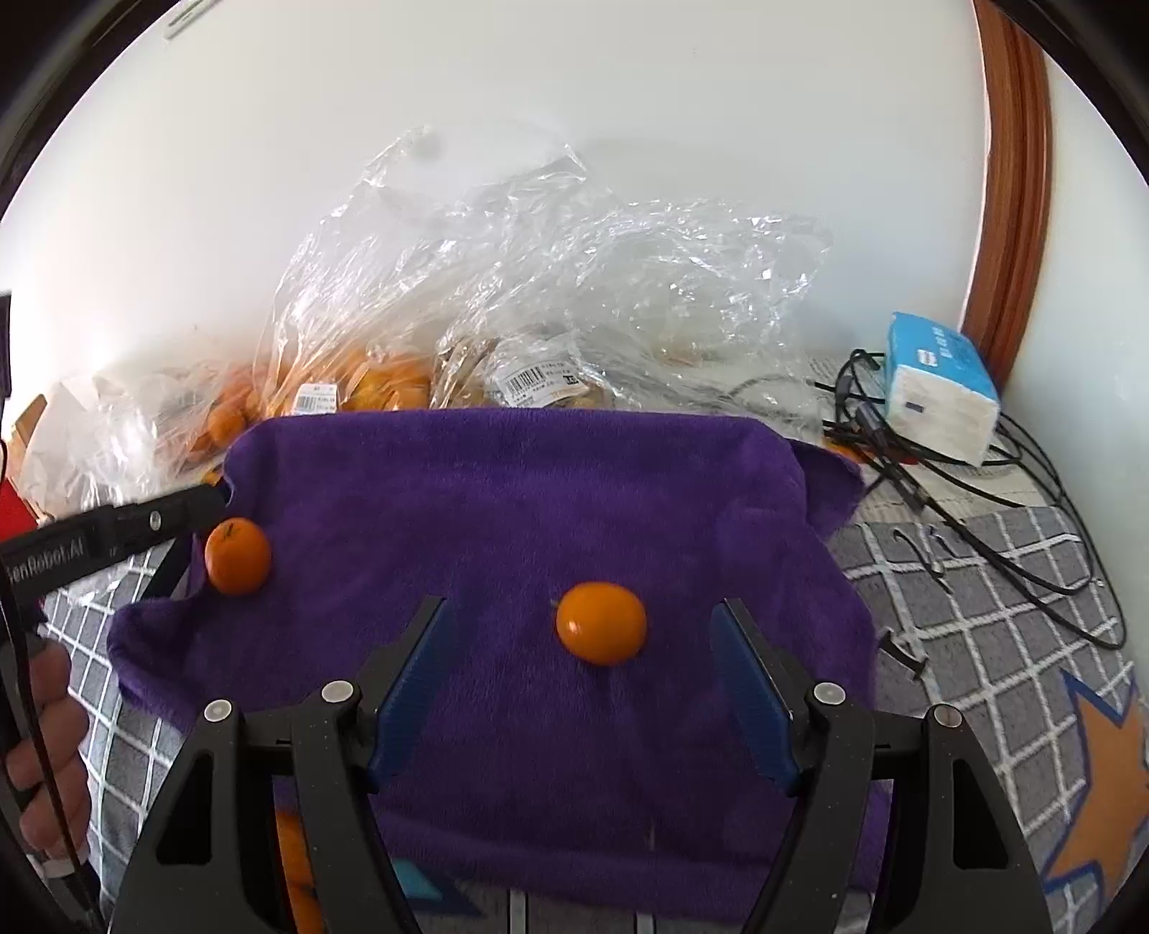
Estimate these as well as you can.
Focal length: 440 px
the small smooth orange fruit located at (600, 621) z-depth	15.1 cm.
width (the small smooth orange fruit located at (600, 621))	3.3 cm.
